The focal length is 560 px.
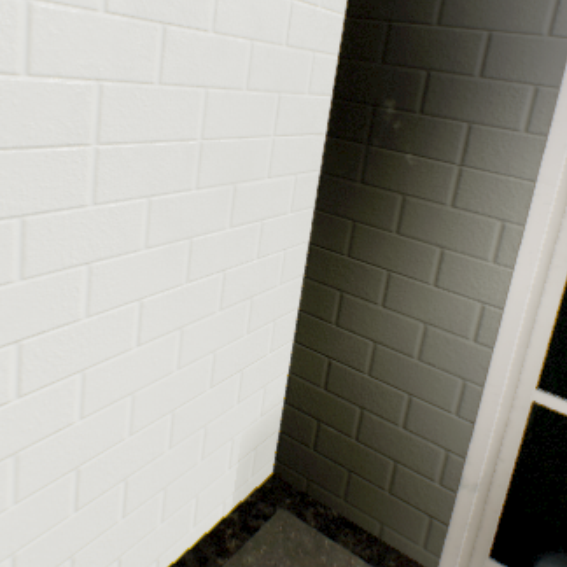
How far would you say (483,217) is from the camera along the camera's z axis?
2.10 metres

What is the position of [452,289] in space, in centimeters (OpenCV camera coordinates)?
(67, 1, 224)

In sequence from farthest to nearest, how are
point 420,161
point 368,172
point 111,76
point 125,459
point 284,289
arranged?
point 284,289 → point 368,172 → point 420,161 → point 125,459 → point 111,76

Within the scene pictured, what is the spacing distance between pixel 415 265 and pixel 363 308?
330 millimetres

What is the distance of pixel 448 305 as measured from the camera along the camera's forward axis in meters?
2.27

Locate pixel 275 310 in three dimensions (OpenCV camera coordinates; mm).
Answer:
(-34, 103, 2527)

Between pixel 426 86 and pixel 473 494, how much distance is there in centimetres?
165

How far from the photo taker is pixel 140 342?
186cm

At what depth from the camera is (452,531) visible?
2.50 metres

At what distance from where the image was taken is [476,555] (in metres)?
2.68

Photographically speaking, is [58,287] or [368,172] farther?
[368,172]

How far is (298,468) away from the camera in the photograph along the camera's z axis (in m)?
2.95

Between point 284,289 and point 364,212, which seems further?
point 284,289

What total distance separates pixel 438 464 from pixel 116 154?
1843 millimetres

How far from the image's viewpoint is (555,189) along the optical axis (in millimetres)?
1909

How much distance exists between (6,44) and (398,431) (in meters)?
2.11

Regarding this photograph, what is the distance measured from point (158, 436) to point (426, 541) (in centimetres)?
131

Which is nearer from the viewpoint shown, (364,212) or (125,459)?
(125,459)

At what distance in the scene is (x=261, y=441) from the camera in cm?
283

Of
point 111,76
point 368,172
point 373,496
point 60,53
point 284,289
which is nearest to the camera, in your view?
point 60,53

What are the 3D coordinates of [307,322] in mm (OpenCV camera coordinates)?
(113, 166, 2694)

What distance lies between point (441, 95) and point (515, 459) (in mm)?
1541

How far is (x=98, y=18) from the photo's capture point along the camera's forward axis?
1.31 m
